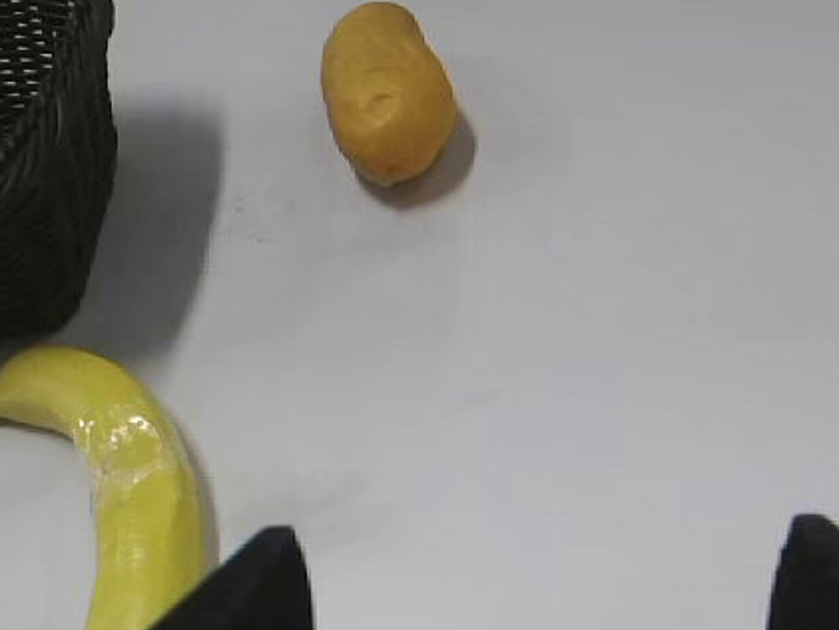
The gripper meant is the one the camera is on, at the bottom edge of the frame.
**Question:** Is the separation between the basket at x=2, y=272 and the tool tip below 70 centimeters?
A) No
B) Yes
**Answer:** B

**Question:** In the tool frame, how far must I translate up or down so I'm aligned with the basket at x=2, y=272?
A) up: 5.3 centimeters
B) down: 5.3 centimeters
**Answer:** B

